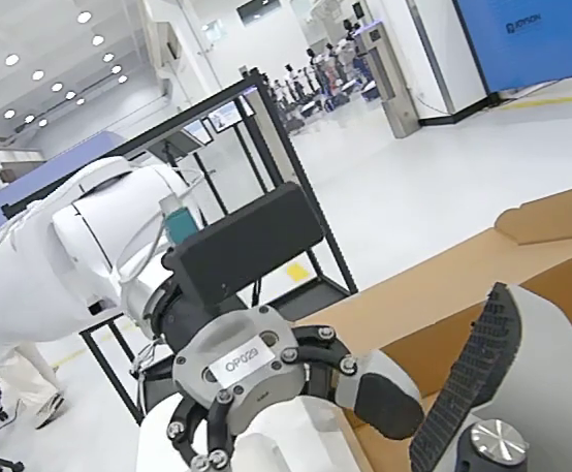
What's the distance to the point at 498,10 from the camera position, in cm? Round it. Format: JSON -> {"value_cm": 415}
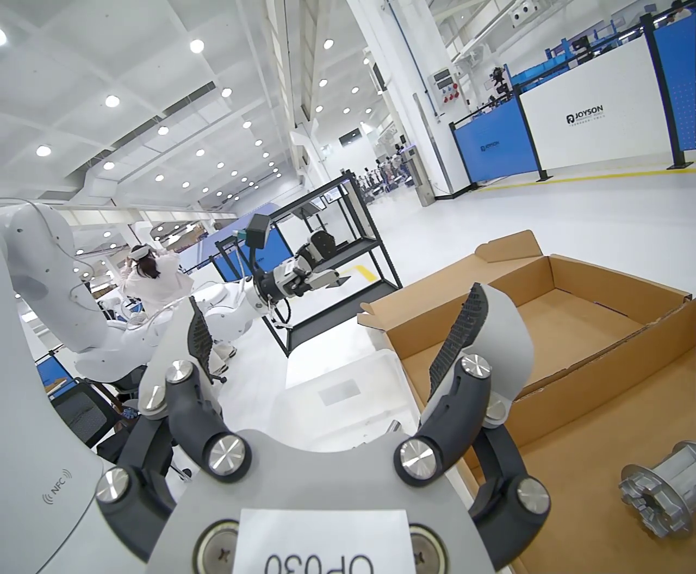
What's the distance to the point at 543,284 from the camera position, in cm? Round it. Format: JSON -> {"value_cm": 45}
